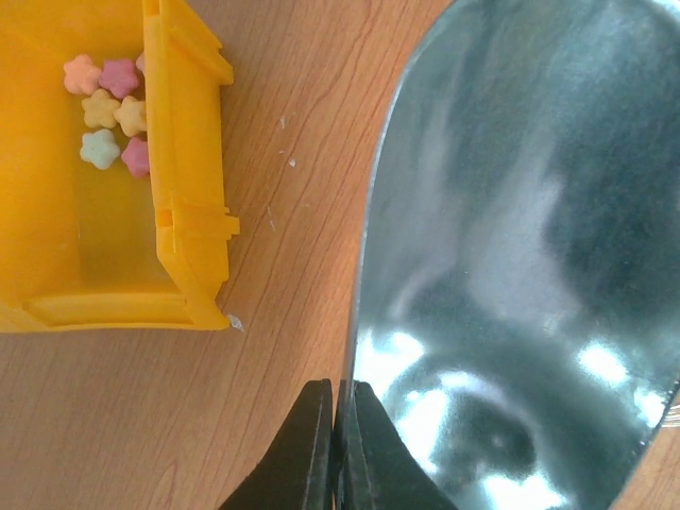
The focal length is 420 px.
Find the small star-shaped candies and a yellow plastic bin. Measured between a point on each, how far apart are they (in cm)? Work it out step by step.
Small star-shaped candies: pixel (106, 112), depth ≈ 24.5 cm
Yellow plastic bin: pixel (186, 158), depth ≈ 19.2 cm
Difference across the image ≈ 7.8 cm
Depth difference = 24.5 - 19.2 = 5.3 cm
Distance = √(difference across the image² + depth difference²) = √(7.8² + 5.3²) = 9.4 cm
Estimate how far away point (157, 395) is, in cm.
26.0
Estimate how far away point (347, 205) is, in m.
0.24
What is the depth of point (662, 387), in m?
0.21
